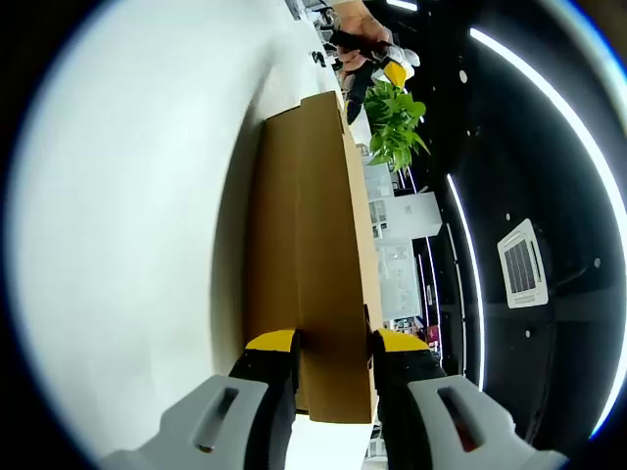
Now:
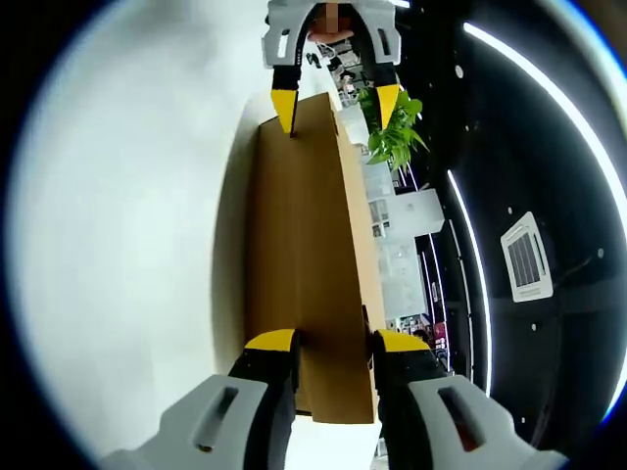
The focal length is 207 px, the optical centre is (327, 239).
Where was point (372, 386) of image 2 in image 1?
[372, 386]
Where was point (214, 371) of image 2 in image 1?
[214, 372]
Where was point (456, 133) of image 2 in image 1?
[456, 137]
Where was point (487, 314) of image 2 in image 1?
[481, 319]
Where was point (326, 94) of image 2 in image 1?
[333, 92]
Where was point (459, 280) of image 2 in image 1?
[455, 284]
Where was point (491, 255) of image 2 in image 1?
[487, 260]
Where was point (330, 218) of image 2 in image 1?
[335, 221]
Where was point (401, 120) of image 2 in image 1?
[403, 123]
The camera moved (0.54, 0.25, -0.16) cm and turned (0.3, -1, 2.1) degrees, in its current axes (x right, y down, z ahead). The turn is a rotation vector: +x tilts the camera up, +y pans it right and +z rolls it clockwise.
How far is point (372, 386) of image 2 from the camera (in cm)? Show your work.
Same point in image 1: (372, 386)
Lens distortion: too large to triangulate
Estimated depth ≈ 9.8 cm
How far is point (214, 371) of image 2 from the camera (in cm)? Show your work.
Same point in image 1: (214, 372)
Lens distortion: too large to triangulate
Estimated depth ≈ 10.4 cm
